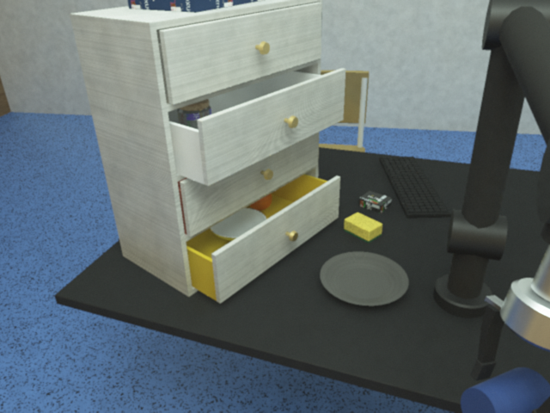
(1) Depth reading at the plate at (363, 278)? In feet, please. Answer in JSON.
Solution: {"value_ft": 3.8}
(2) Can you tell how far the box at (375, 201) is from the camera? In feet, please. Answer in JSON.
Solution: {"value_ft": 4.7}
(3) Compute the depth of the bowl at (238, 224) in camera coordinates. In feet, please. Answer in JSON.
Solution: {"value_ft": 4.5}
(4) Less than 7 ft from the camera: is that where the point at (276, 196) is? Answer in JSON.
Solution: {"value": true}
(5) what depth is the sponge at (363, 227) at
In feet, please. Answer in JSON.
Solution: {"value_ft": 4.2}
(6) Is the point at (345, 203) nearer the camera than the point at (108, 323), or is it the reverse? Answer in JSON.
Solution: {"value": "point at (345, 203)"}
(7) Depth to the point at (463, 352), please. In feet, please. Answer in JSON.
Solution: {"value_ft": 3.1}
